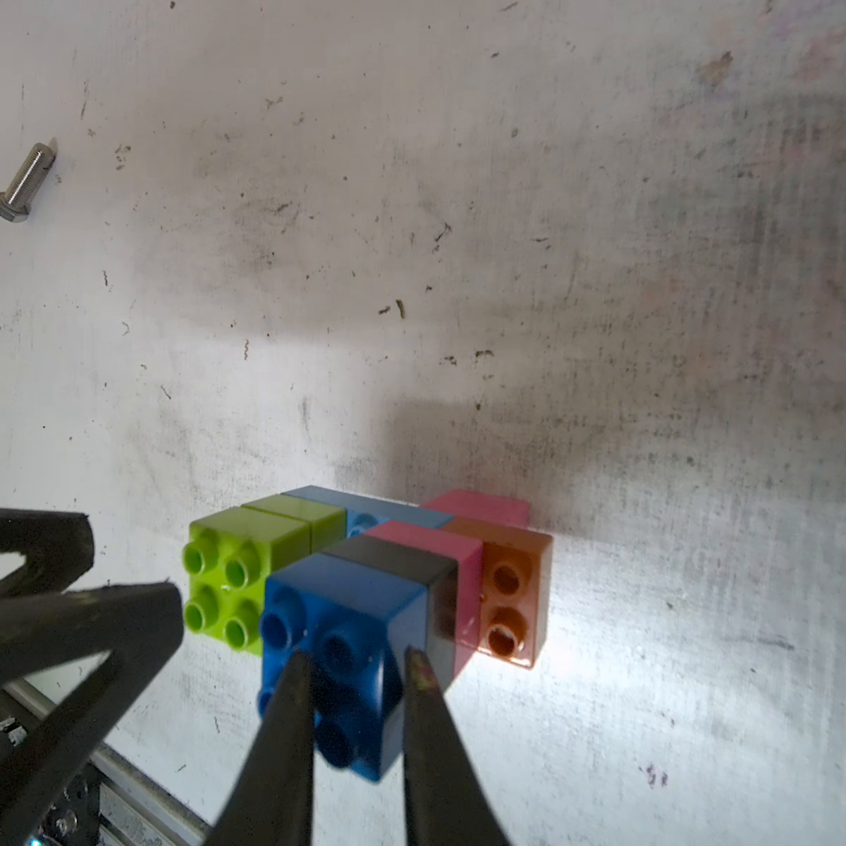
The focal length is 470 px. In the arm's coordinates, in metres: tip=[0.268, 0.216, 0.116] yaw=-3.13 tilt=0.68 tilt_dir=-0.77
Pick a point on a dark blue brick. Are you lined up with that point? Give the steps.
Dark blue brick: pixel (361, 592)
Spot straight below the gripper: (363, 683)
Offset right in the image ≈ -0.003 m
Offset up in the image ≈ 0.015 m
Image right, in the arm's axes = (cos(yaw), sin(yaw)) = (cos(-3.13), sin(-3.13)) = (-1.000, -0.012)
Image up, in the arm's axes = (-sin(yaw), cos(yaw)) = (0.012, -1.000)
Move = offset right · image right + offset up · image up = -0.003 · (-1.000, -0.012) + 0.015 · (0.012, -1.000) = (0.003, -0.015) m
Target = tip + move = (0.268, 0.216) + (0.003, -0.015) = (0.271, 0.201) m
Length of the move = √(0.003² + (-0.015)²) = 0.015 m
Lined up (within 0.02 m)? 0.015 < 0.02, so yes
